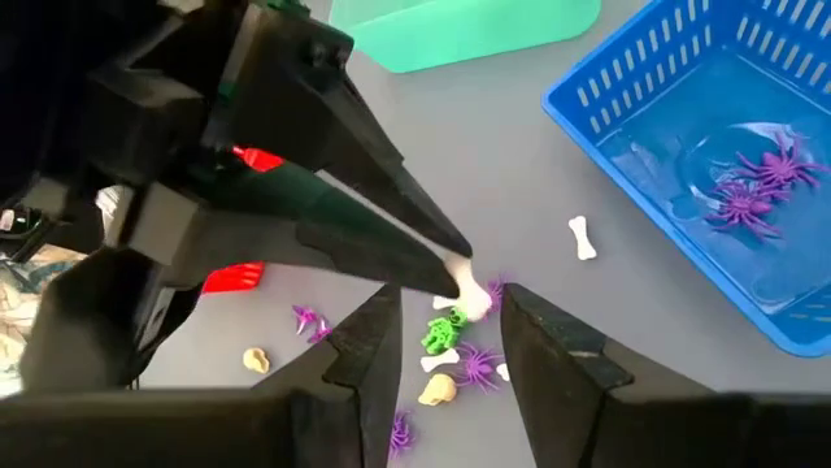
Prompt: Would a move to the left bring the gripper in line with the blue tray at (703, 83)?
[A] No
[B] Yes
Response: A

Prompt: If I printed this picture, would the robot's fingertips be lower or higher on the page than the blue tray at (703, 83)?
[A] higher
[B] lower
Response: B

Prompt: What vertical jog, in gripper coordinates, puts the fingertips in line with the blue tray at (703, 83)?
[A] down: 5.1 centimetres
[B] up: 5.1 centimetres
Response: B

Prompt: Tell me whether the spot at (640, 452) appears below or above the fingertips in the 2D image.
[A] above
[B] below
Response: B

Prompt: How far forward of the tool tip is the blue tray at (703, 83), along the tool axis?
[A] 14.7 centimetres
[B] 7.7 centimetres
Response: A

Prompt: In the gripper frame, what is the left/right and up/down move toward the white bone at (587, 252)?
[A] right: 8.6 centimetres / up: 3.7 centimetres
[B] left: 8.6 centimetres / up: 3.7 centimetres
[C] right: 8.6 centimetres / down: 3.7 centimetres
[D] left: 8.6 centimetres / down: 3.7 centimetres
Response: C

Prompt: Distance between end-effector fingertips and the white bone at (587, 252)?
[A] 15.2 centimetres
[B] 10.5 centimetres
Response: A

